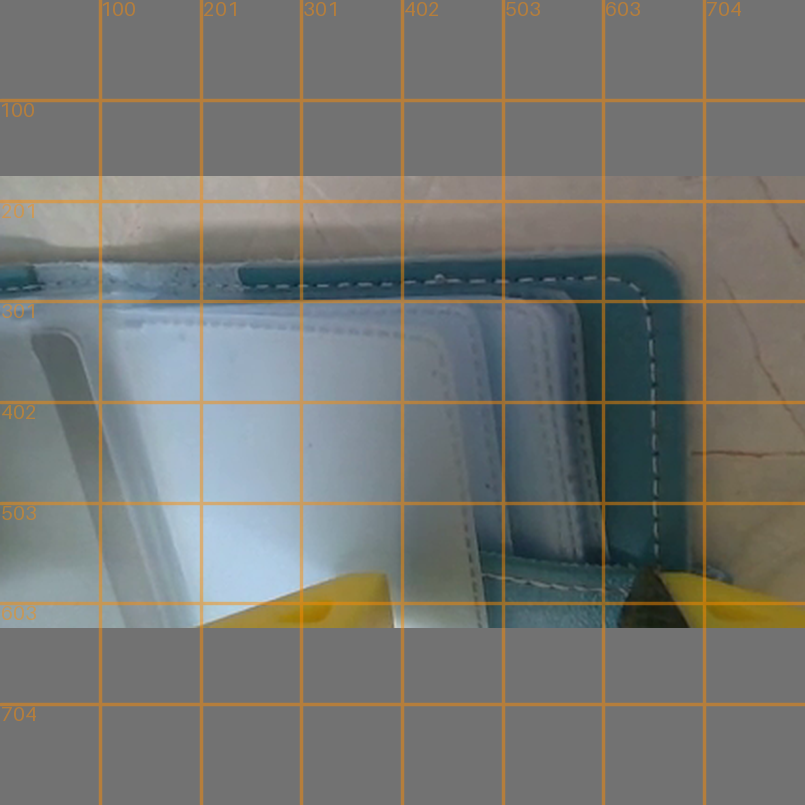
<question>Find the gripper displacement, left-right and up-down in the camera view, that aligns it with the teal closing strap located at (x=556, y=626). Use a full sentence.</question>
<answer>The lateral and vertical move bringing the gripper in line with the teal closing strap located at (x=556, y=626) is 0.005 m right and 0.003 m down.</answer>
